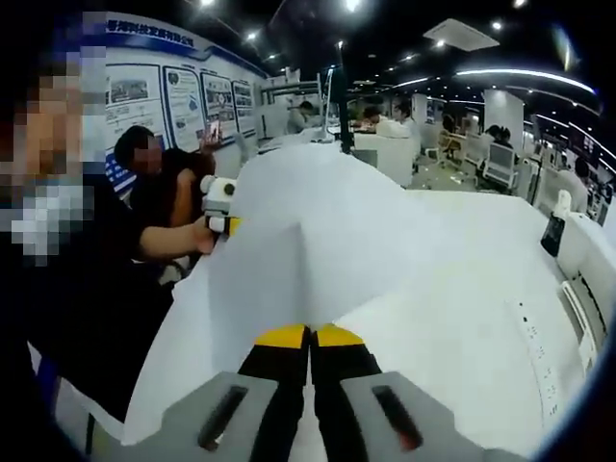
further back: the white table at [462, 338] or the spot at pixel [318, 90]:
the spot at pixel [318, 90]
the spot at pixel [453, 172] farther than the spot at pixel [407, 184] by:
1.14 metres
the white table at [462, 338] to the spot at pixel [318, 90] dist:
5.00 metres
nearest to cam (the spot at pixel [154, 250]|the spot at pixel [400, 320]):
the spot at pixel [400, 320]
the spot at pixel [407, 184]–the spot at pixel [270, 79] distance:
4.14 metres
the spot at pixel [270, 79]-the spot at pixel [412, 136] closer to camera:
the spot at pixel [412, 136]
point-to-point distance the spot at pixel [400, 320]–the spot at pixel [154, 250]:
0.52 metres
